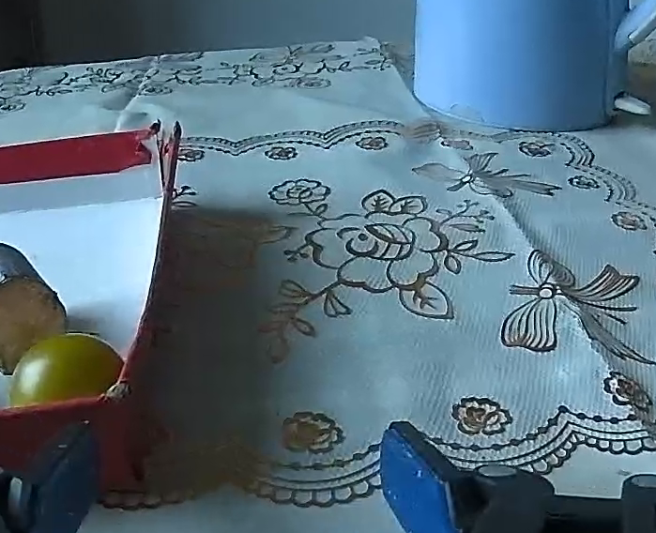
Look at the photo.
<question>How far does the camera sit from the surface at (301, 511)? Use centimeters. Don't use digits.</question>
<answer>eighteen centimetres</answer>
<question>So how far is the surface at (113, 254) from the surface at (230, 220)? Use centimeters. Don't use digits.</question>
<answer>six centimetres</answer>
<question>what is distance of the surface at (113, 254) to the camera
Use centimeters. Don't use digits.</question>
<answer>twenty-nine centimetres</answer>
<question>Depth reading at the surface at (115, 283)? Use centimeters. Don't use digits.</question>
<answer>twenty-seven centimetres</answer>
